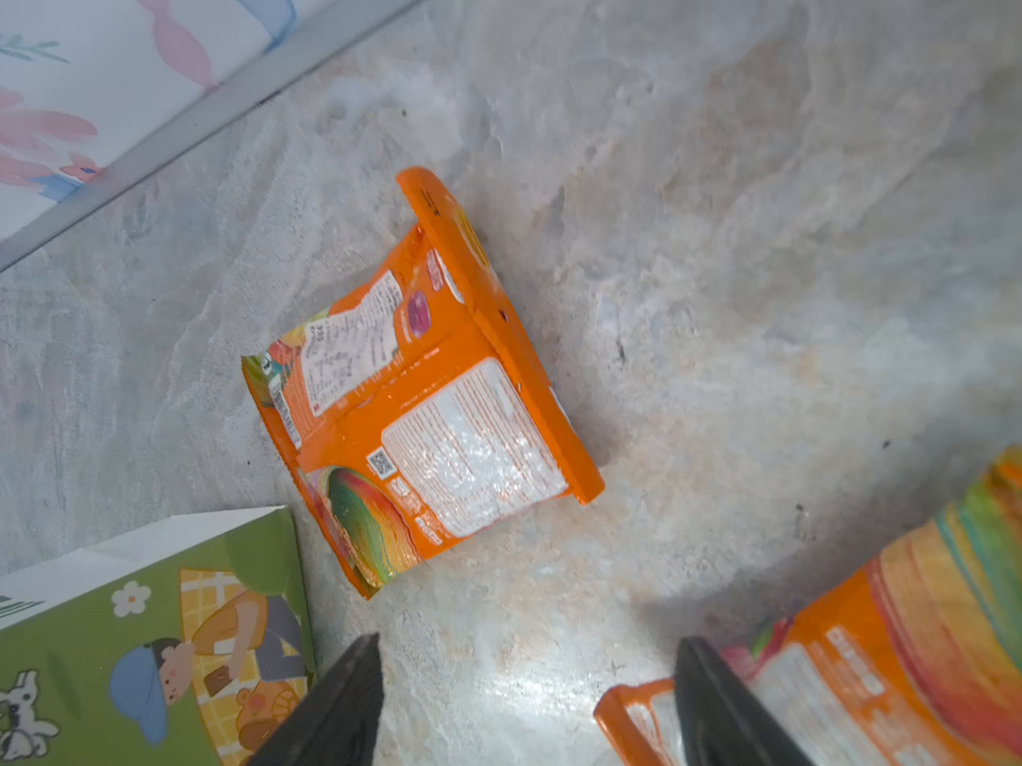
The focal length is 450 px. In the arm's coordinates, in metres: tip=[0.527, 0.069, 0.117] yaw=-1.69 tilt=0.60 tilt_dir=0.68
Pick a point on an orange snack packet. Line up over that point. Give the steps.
Orange snack packet: at (403, 394)
Going straight down, the gripper lands at: (630, 522)
Gap right in the picture ~ -0.086 m
Gap up in the picture ~ 0.049 m
Picture right, in the arm's axes = (cos(yaw), sin(yaw)) = (cos(-1.69), sin(-1.69)) = (-0.119, -0.993)
Picture up, in the arm's axes = (-sin(yaw), cos(yaw)) = (0.993, -0.119)
Move = gap right * picture right + gap up * picture up = -0.086 * (-0.119, -0.993) + 0.049 * (0.993, -0.119) = (0.059, 0.080) m
New position = tip + move = (0.527, 0.069) + (0.059, 0.080) = (0.586, 0.149) m
Distance to move = sqrt(0.059**2 + 0.080**2) = 0.099 m
Already lined up (within 0.02 m)? 0.099 >= 0.02, so no
